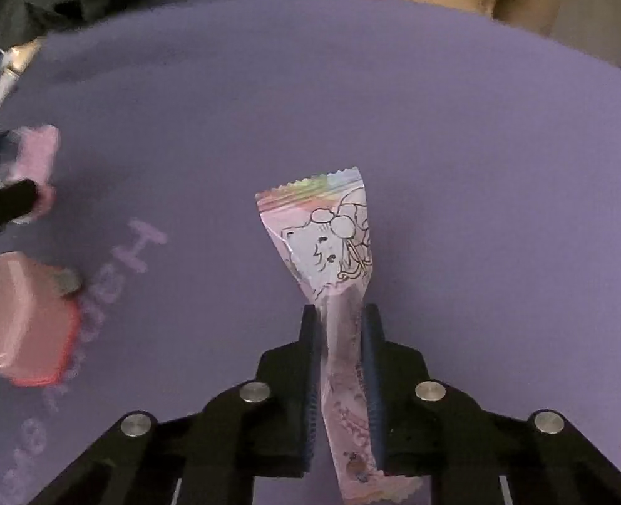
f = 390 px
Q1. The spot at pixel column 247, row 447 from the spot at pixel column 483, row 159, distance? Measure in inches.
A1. It comes to 6.2 inches.

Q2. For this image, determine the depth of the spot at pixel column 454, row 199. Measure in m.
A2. I'd say 0.160 meters.

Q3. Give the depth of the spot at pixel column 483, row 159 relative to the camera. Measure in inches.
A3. It's about 6.5 inches away.

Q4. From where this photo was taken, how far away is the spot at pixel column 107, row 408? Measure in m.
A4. About 0.148 meters from the camera.

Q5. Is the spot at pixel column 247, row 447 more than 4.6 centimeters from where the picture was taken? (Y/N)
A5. Y

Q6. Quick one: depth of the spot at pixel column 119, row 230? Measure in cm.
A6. The camera is 18.2 centimeters from the spot at pixel column 119, row 230.

